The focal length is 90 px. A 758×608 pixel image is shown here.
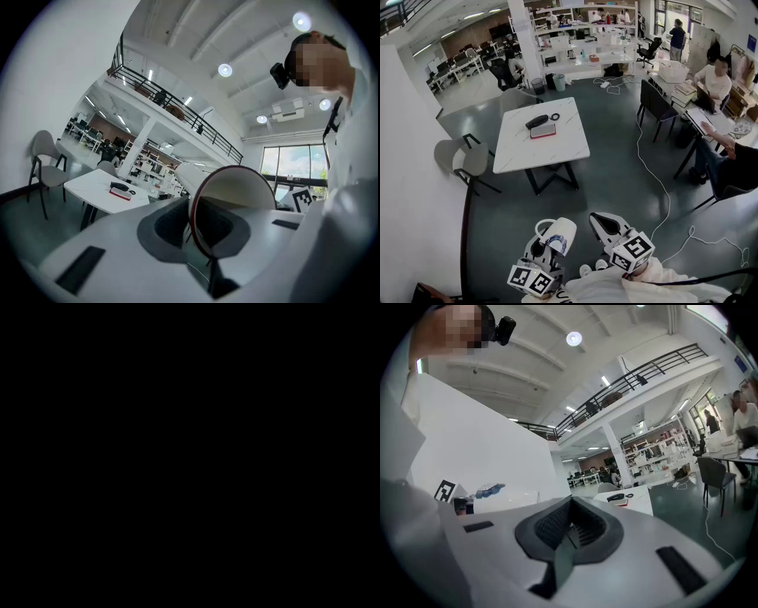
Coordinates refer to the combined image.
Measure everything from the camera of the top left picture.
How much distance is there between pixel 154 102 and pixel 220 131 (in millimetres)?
3507

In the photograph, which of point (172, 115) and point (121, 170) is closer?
point (121, 170)

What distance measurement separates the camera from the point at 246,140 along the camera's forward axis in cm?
515.6

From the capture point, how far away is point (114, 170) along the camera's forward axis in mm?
1210

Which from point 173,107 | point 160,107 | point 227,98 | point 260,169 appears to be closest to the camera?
point 160,107

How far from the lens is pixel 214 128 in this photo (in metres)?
4.401

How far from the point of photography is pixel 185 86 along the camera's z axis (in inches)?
195.62

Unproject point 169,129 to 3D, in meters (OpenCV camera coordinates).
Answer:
(-0.692, -0.805, 3.020)

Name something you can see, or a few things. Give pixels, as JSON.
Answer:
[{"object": "cup", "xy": [236, 195]}]

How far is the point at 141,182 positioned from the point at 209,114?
15.190 ft

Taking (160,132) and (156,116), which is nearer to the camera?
(156,116)

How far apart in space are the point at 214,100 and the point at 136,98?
3777 millimetres

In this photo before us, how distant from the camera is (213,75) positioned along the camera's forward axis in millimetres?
3898

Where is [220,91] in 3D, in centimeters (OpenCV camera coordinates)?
(176.7, -344.5, 437.7)

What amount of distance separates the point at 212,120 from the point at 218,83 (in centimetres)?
224.3

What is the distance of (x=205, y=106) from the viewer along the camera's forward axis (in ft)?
18.445

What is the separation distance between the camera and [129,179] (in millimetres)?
2440

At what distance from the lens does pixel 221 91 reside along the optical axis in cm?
441.6
